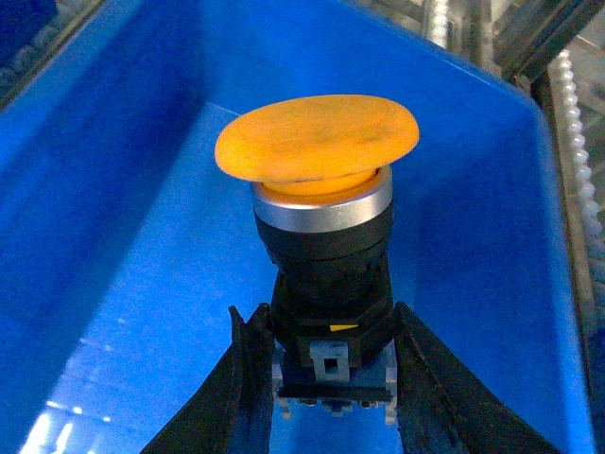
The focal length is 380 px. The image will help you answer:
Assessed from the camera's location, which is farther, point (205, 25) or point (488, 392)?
point (205, 25)

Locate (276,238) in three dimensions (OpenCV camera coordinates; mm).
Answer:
(-5, 1, 73)

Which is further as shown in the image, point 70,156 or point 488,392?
point 70,156

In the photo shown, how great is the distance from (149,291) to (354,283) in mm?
254

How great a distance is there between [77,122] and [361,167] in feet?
0.611

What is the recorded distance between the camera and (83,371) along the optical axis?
251 millimetres

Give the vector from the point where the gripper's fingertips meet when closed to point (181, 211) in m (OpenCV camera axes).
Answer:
(-0.114, -0.040, 0.231)

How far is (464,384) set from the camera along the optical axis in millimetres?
69

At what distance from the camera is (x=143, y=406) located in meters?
0.254

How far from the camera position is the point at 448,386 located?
0.225 ft

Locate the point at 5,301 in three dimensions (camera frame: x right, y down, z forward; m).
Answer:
(-0.151, 0.035, 0.190)

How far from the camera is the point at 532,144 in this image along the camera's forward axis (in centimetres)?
32.3

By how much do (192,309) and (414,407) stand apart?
0.813ft

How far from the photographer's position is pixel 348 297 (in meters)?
0.079

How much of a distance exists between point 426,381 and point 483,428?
0.014 metres

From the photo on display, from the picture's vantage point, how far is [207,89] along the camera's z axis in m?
0.372

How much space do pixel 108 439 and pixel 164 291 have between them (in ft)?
0.343

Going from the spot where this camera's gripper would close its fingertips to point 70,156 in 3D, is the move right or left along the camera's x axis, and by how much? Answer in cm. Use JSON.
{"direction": "left", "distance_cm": 13.0}

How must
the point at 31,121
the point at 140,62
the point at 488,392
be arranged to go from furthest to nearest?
1. the point at 140,62
2. the point at 31,121
3. the point at 488,392

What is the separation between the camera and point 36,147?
0.546 feet

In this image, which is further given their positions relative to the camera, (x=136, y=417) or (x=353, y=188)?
(x=136, y=417)

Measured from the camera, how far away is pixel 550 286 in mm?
247

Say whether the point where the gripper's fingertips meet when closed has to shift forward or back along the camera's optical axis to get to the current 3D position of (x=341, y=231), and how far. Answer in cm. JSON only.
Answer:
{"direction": "back", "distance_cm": 3.2}

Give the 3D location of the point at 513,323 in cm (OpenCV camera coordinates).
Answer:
(14.7, 6.4, 26.1)

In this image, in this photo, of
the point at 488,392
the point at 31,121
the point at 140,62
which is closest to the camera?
the point at 488,392

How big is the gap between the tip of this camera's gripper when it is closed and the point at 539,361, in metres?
0.193

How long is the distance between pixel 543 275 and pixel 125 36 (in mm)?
309
